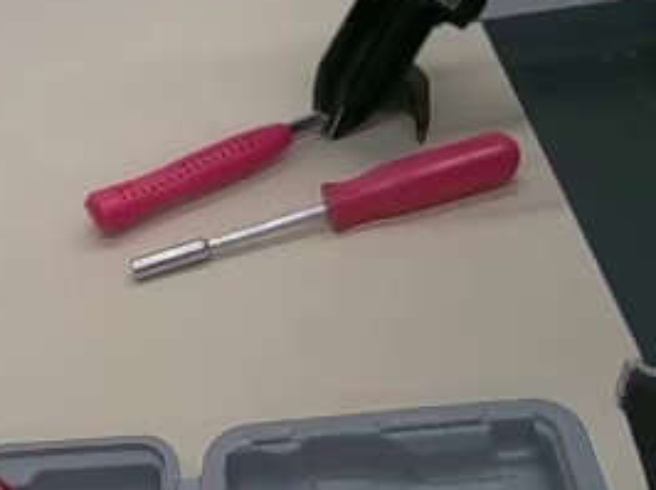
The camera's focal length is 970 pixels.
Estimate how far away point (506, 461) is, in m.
0.308
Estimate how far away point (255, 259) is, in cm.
41.8
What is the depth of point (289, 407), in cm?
35.3
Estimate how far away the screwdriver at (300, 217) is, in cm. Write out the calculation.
Physical size ≈ 17.3 cm
Edges: (130, 268), (518, 152)
Size in the image = √((518 - 130)² + (268 - 152)²) = 405 px
Distance = focal length · physical size / size in the image = 970 · 17.3 / 405 = 41.4 cm
